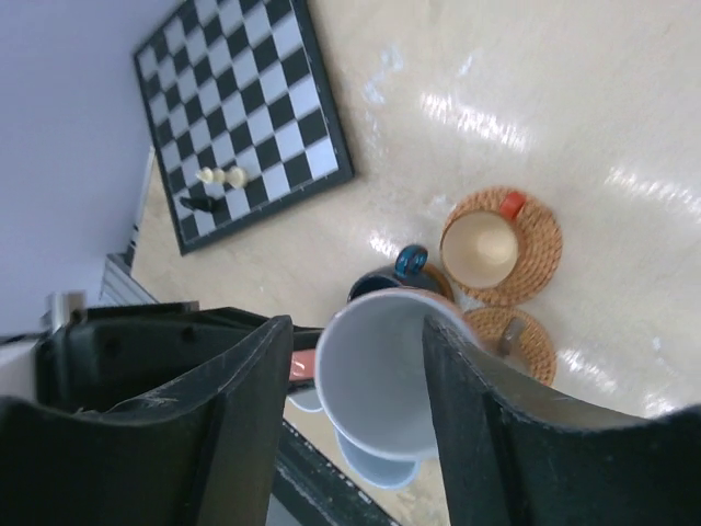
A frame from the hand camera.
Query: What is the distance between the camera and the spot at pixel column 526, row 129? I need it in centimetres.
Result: 37.1 centimetres
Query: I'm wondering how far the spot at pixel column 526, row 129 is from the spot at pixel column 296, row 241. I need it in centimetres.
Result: 28.4 centimetres
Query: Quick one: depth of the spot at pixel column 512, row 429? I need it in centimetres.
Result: 6.2 centimetres
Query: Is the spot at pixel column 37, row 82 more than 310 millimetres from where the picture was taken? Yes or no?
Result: yes
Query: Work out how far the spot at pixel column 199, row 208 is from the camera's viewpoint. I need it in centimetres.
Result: 55.7 centimetres
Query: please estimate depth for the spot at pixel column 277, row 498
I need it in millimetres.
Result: 587 millimetres
